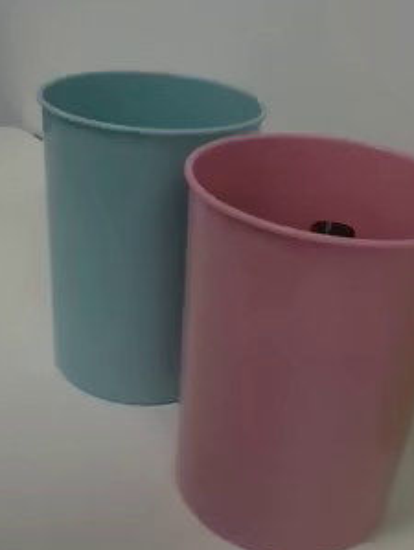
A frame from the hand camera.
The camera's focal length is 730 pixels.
is the pink bin at <313, 400> closer than 200mm to the camera
no
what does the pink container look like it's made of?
It looks like painted metal or smooth plastic.
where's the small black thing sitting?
in the pink bin
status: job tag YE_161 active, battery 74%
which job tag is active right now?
The active job tag is YE_161.
Tell me the distance from the viewpoint to the surface at <91, 50>. Roughly is fine. Reply in plain English.
Roughly 939mm from the viewpoint.
If I'm looking through this camera, how far away is the surface at <205, 475>? Roughly is fine. Reply in plain English.
It's about 446mm away.
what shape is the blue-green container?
round, open-topped cylinder
